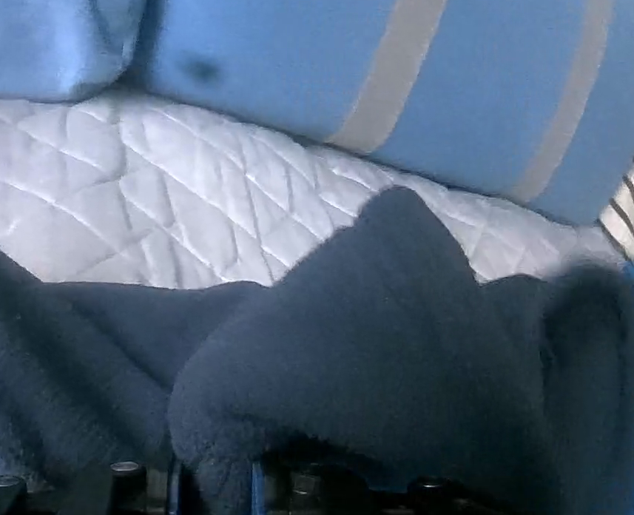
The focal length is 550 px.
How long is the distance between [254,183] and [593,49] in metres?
0.403

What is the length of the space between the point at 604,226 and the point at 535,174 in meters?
0.194

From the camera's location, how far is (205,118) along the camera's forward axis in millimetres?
394

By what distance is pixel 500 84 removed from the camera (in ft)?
1.541

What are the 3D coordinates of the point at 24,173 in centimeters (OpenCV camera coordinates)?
(-16.1, -5.1, 27.5)

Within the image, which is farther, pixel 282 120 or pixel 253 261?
pixel 282 120

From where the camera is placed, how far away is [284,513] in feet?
0.305

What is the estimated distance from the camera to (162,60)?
0.366 metres

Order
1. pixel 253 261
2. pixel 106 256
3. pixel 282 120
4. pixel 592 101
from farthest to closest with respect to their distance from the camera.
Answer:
pixel 592 101, pixel 282 120, pixel 253 261, pixel 106 256

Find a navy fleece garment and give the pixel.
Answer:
(68, 341)

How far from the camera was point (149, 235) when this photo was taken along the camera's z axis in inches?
11.16

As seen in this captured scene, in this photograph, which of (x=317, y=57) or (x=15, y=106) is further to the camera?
(x=317, y=57)

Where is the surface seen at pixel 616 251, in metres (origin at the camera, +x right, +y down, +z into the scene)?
(0.400, -0.017, 0.651)

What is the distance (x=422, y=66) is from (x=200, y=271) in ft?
0.877

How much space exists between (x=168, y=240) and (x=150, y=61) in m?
0.158

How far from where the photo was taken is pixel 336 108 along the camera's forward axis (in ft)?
1.389

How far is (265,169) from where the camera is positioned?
383 millimetres

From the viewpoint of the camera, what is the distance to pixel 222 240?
308 millimetres

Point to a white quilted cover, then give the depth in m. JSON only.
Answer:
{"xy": [68, 172], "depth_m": 0.290}
